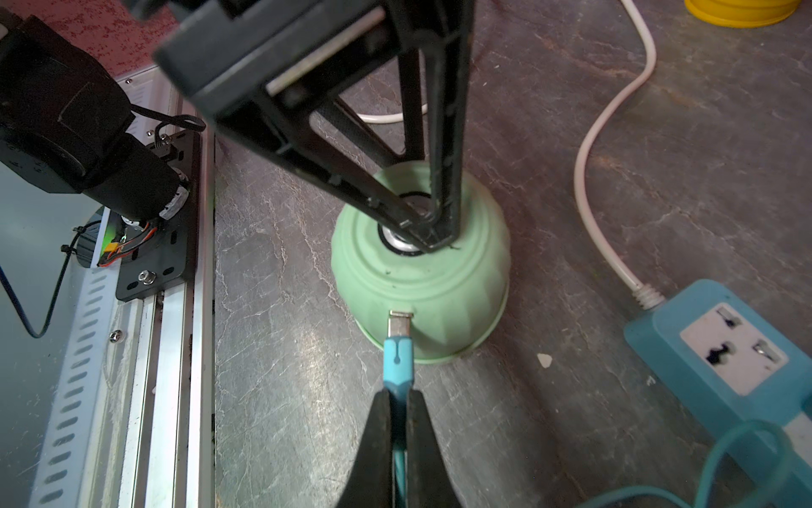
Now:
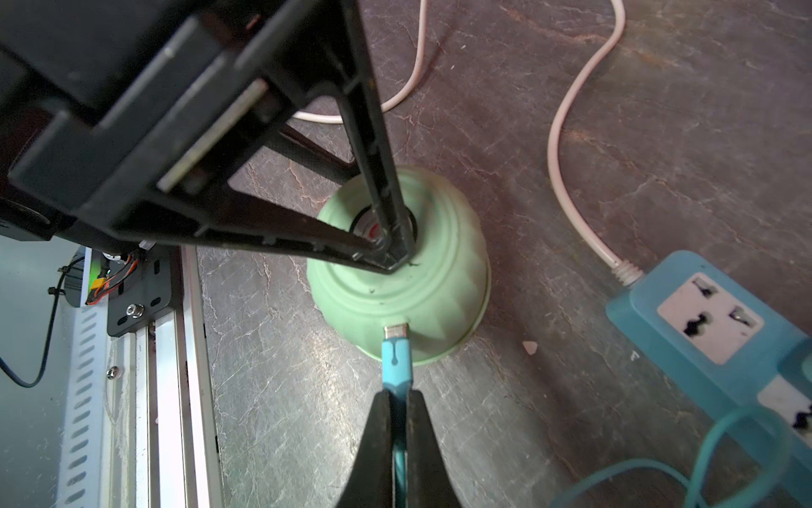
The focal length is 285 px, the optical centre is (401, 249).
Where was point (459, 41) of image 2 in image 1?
[493, 61]
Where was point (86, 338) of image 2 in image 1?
[93, 300]
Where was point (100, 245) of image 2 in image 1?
[120, 208]
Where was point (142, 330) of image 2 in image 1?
[150, 298]
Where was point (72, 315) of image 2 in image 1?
[81, 275]
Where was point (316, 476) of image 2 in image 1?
[314, 466]
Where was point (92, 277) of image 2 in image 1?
[106, 240]
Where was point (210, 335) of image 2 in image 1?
[219, 310]
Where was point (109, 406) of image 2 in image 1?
[108, 369]
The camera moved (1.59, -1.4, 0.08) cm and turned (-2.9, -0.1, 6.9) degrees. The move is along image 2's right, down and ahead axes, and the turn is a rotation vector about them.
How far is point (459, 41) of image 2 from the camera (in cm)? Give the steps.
In image 1: (493, 61)
Lens distortion: small, but non-square pixels can throw off triangulation
Depth: about 31.3 cm
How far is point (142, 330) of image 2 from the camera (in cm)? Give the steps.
In image 1: (150, 298)
Lens distortion: small
Corrected for the turn = (150, 298) rotated by (2.9, 0.1, -6.9) degrees = (160, 313)
Parallax in x = 160 - 142 = 18 px
Pixels from centre = 160 - 401 = -241 px
Depth = (focal length * move right - pixels from centre * move ahead) / parallax = (285 * 1.59 - (-241) * 0.08) / 18 = (453.15 - (-19.28)) / 18 = 472.43 / 18 = 26.2 cm
